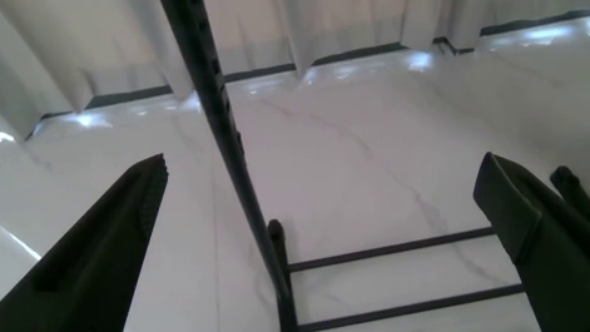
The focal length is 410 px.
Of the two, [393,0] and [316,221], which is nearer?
[316,221]

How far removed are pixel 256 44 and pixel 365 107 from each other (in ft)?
1.314

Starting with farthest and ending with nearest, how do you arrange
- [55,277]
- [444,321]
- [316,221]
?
[316,221]
[444,321]
[55,277]

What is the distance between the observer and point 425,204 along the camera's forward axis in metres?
0.992

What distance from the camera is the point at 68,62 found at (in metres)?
1.234

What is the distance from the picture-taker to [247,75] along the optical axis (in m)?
1.356

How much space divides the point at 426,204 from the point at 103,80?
1.059 metres

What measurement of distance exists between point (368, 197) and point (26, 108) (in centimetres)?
109.2

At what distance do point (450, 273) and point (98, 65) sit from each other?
3.823ft

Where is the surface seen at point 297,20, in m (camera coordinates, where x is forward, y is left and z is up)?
(1.238, -0.008, 0.437)

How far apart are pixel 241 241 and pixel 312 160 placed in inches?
11.79

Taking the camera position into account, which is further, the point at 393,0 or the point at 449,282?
the point at 393,0

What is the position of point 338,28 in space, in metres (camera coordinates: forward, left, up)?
(1.319, -0.141, 0.441)

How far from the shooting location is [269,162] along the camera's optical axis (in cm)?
112.8

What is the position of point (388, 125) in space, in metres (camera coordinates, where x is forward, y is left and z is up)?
(1.171, -0.269, 0.113)

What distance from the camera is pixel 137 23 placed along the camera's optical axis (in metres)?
1.156

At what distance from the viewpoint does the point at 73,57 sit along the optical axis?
122.7 cm

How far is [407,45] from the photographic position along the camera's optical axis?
1.344m

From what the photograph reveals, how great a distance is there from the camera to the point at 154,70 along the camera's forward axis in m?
1.295

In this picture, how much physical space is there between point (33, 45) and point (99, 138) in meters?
0.312

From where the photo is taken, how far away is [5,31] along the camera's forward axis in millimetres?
1089

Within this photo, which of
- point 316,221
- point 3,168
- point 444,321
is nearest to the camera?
point 444,321
